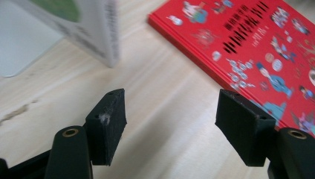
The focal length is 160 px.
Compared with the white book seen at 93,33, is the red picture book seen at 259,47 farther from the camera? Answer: yes
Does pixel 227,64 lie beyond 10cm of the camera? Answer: yes
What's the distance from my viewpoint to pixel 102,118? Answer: 6.0cm
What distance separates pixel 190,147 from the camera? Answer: 14.8cm
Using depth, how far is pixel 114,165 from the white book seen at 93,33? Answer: 10.5cm
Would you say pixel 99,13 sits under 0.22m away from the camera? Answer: yes
